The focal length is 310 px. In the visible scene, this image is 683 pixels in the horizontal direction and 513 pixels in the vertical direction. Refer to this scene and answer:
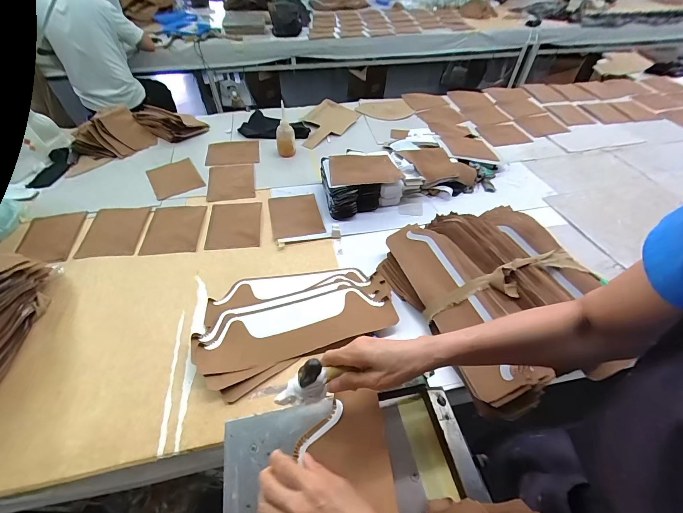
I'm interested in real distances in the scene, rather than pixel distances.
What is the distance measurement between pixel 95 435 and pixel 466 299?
2.386 ft

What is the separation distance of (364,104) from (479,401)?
1269mm

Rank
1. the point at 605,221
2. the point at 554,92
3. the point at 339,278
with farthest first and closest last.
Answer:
the point at 554,92 > the point at 605,221 > the point at 339,278

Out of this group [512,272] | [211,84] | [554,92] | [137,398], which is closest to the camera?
[137,398]

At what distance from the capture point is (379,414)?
44.2 cm

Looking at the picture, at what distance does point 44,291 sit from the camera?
0.726 metres

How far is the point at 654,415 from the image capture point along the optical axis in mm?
220

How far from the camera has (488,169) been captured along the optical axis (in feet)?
3.539

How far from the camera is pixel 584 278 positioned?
2.202 ft

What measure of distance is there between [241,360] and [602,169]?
4.622 feet

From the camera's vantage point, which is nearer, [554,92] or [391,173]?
[391,173]

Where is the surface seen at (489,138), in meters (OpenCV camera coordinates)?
(0.602, -0.482, 1.248)

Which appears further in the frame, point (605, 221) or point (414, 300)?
point (605, 221)

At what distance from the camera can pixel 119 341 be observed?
0.649 m

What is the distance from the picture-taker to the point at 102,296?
0.724 m

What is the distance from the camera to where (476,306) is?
0.624 meters

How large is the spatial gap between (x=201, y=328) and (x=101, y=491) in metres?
0.341

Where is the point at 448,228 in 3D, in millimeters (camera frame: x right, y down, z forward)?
(267, -69, 763)

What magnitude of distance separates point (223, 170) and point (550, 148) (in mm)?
1254

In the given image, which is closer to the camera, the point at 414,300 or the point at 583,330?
the point at 583,330

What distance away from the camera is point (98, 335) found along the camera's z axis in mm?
659

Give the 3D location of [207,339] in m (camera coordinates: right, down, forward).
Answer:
(-0.270, 0.168, 0.619)

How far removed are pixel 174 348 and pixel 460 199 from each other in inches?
35.33
